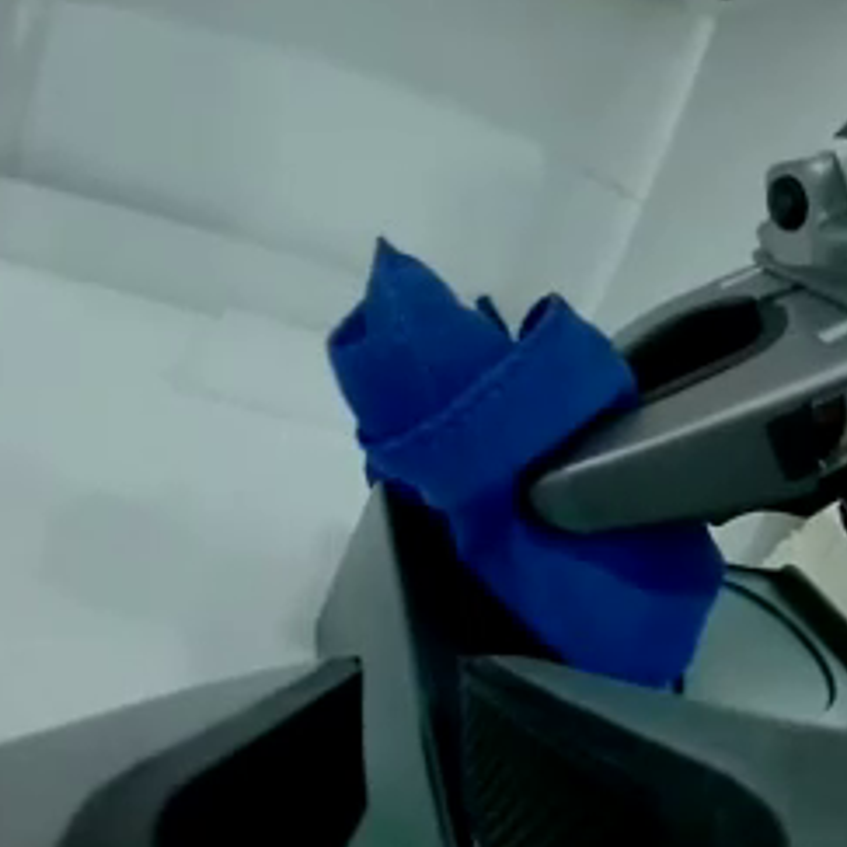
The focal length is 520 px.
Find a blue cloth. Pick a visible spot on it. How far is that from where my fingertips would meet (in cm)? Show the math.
Where the fingertips would meet: pixel (443, 638), depth ≈ 11.0 cm
Blue cloth: pixel (458, 402), depth ≈ 12.5 cm
Ahead = object depth − fingertip depth = 12.5 − 11.0 = 1.5 cm
Right of the fingertips ≈ 0.4 cm
Down from the fingertips ≈ -5.2 cm
Distance = √(ahead² + right² + down²) = √(1.5² + 0.4² + (-5.2)²) = 5.4 cm
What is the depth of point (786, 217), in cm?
13.8
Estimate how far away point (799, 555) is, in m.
0.756
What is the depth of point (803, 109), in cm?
35.5
